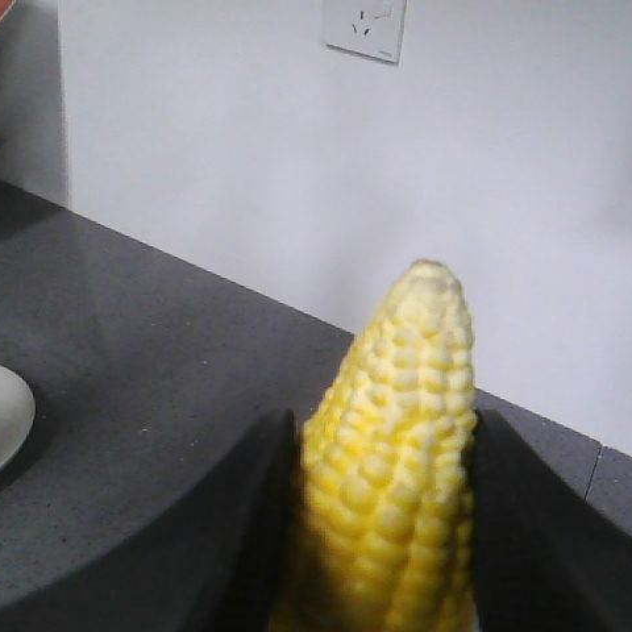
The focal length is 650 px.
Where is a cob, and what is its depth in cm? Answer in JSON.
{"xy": [378, 552], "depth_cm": 10.0}
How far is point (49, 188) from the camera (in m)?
1.031
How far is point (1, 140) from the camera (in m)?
1.019
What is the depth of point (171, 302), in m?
0.882
